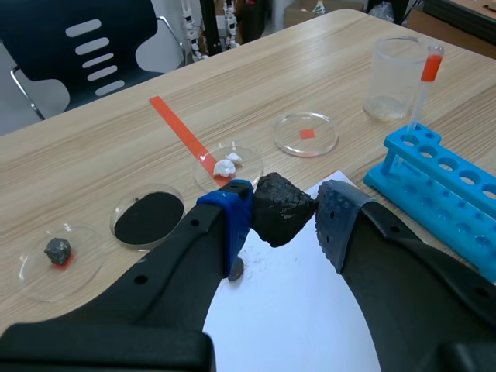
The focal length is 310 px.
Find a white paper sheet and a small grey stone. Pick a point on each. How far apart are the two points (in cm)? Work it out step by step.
White paper sheet: at (290, 317), depth ≈ 27.8 cm
Small grey stone: at (57, 249), depth ≈ 31.5 cm
Gap across the image ≈ 24.4 cm
Depth gap = 31.5 - 27.8 = 3.7 cm
Straight-line distance = √(gap across the image² + depth gap²) = √(24.4² + 3.7²) = 24.7 cm
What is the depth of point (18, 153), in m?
0.45
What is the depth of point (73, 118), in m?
0.50
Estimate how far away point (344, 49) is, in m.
0.60
